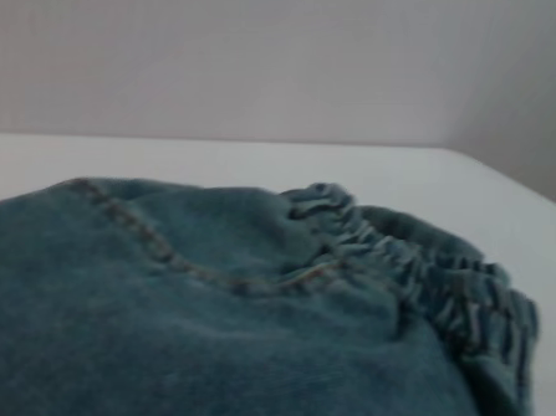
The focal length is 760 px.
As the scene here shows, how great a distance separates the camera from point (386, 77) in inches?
24.23

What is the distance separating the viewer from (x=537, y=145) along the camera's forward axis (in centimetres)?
82.8

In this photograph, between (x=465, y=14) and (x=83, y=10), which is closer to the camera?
(x=83, y=10)

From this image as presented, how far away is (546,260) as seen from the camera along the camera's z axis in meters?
0.513

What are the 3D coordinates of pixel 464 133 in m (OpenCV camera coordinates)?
(0.178, -0.071, 0.729)

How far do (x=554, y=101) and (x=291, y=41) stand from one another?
38.9 cm

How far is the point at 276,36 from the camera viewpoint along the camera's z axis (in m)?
0.518

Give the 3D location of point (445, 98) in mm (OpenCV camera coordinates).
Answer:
(150, -98, 682)

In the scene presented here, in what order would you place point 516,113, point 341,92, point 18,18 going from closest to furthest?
point 18,18 → point 341,92 → point 516,113

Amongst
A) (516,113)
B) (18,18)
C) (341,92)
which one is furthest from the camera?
(516,113)

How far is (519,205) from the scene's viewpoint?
0.609 meters

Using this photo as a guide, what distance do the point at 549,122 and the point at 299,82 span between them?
14.95 inches

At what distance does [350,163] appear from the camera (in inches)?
22.83

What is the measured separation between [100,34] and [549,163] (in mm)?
598

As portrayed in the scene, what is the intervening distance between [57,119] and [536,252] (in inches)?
12.72

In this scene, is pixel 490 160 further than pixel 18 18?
Yes

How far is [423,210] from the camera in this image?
532 millimetres

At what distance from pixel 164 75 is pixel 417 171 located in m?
0.239

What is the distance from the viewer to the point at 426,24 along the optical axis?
2.012 ft

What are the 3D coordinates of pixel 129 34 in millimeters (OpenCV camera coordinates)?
(-87, -103, 442)

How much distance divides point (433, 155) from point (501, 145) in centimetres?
14.6

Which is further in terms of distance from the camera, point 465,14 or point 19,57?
point 465,14

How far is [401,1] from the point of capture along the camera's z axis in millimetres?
581
